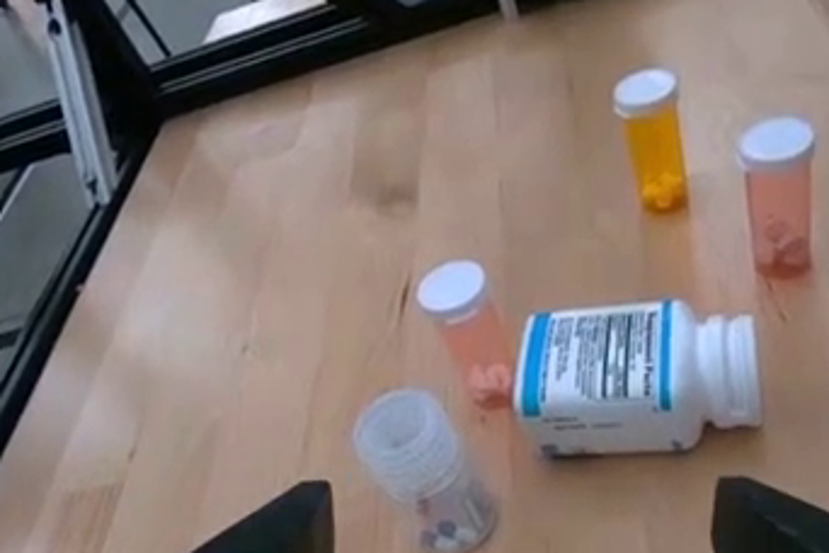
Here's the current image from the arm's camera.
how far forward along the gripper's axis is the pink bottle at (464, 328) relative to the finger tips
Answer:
185 mm
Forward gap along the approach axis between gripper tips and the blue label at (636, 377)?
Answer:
155 mm
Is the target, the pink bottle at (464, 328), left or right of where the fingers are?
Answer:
Left
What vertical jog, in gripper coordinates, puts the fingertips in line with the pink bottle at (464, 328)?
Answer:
Down by 27 mm
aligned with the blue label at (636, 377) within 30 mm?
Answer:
No
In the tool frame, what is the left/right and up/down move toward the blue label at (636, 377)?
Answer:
Right by 48 mm, down by 35 mm
